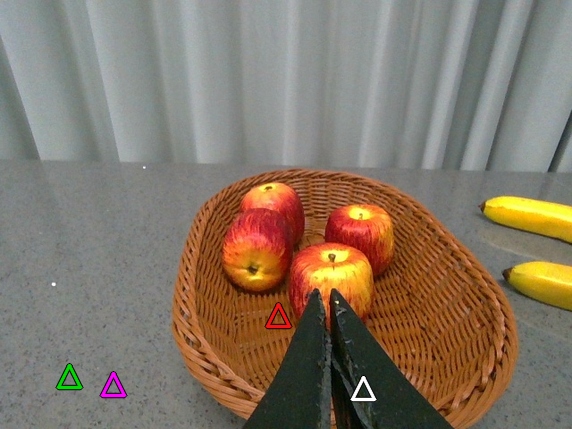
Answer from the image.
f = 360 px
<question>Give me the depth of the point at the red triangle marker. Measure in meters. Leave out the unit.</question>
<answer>0.309</answer>
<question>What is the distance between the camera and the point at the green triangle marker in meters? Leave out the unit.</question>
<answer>0.265</answer>
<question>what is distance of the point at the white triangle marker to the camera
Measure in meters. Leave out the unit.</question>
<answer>0.063</answer>
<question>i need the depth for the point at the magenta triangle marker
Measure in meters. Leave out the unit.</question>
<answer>0.260</answer>
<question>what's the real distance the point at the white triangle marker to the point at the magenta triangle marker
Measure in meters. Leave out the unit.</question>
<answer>0.258</answer>
